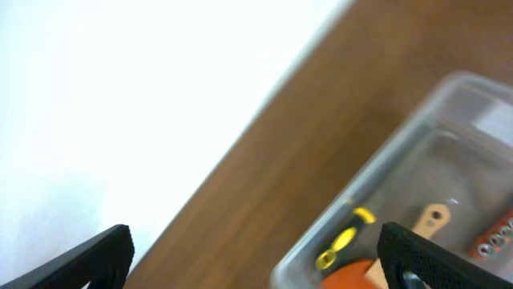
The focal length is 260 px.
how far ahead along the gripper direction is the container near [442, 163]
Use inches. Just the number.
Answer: 9.4
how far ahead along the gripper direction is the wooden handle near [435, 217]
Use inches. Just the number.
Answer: 7.4
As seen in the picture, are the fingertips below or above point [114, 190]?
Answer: below
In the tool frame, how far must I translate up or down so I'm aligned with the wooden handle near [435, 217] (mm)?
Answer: down by 158
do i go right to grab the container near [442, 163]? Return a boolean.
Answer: true
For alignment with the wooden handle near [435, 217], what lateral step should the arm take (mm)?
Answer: right by 231
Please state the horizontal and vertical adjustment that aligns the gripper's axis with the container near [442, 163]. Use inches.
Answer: right by 10.1 and down by 4.2
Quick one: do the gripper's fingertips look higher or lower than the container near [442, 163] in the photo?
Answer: lower
